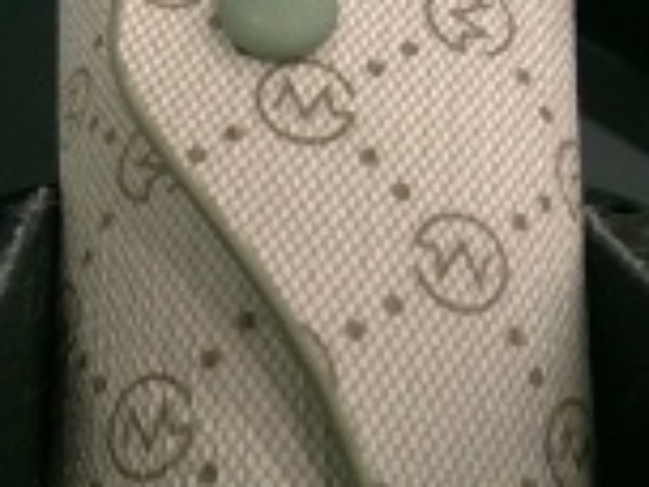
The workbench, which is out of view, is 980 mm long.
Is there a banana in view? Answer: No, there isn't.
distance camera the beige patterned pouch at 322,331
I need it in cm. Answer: Looking through the camera, the beige patterned pouch at 322,331 is about 8.2 cm away.
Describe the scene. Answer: A beige, textured item with a repeating pattern of circled zigzag marks and small dots fills most of the view. A flap with a curved green edge crosses its front, with a rounded green piece near the top. Dark shapes are visible on both sides.
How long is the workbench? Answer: The workbench is 980 mm long.
